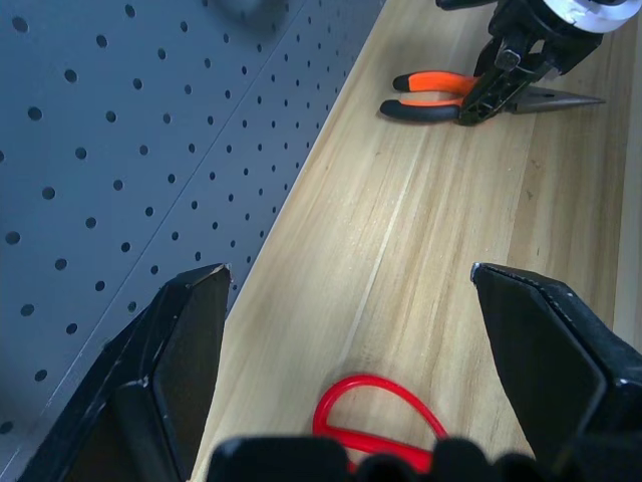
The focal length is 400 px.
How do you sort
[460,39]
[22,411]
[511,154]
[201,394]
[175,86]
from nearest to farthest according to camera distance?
[201,394] < [22,411] < [175,86] < [511,154] < [460,39]

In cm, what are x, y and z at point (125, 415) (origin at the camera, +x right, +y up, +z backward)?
(-3.0, -2.7, -6.1)

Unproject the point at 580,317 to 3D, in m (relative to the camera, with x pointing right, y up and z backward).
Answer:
(0.047, -0.013, -0.071)

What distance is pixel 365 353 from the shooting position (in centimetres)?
25.5

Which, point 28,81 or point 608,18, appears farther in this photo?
point 608,18

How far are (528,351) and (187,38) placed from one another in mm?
228

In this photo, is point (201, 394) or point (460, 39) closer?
point (201, 394)

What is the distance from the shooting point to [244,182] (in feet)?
0.941

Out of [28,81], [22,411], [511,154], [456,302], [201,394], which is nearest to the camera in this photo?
[201,394]

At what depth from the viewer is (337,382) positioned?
24.9cm

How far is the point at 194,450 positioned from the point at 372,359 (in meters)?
0.189

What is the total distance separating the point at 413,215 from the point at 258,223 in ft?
0.391

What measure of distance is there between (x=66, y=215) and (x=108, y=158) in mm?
34

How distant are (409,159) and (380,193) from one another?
0.039 m

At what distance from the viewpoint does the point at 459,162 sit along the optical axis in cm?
30.6

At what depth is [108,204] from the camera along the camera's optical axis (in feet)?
0.652

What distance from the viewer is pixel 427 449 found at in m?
0.218

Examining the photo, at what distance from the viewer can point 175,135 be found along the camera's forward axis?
0.225 meters

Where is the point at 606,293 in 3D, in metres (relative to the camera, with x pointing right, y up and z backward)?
(0.169, -0.029, -0.231)

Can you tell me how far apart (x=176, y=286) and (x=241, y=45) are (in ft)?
0.733

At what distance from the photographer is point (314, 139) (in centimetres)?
35.8

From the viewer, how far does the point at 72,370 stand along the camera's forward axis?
7.89 inches

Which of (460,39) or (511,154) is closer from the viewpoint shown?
(511,154)
